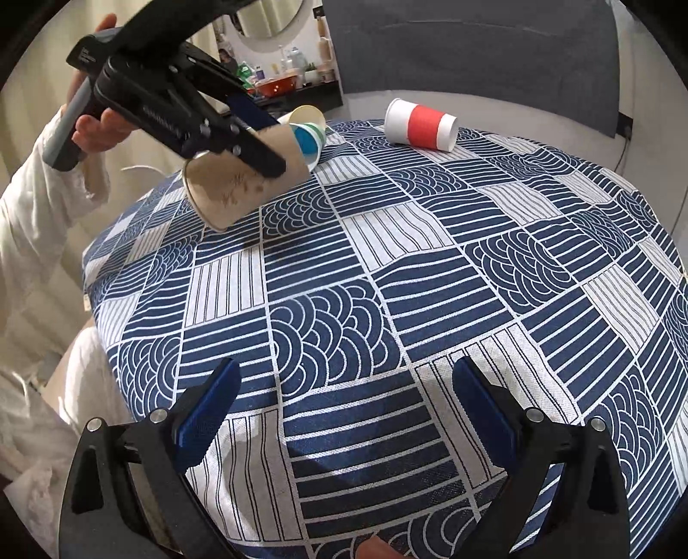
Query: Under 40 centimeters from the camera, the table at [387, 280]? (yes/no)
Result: yes
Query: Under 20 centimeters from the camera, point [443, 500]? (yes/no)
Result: yes
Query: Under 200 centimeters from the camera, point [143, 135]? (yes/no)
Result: yes
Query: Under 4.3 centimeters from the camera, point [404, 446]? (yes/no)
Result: no
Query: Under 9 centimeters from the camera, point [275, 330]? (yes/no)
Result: no
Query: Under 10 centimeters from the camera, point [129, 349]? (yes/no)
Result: no
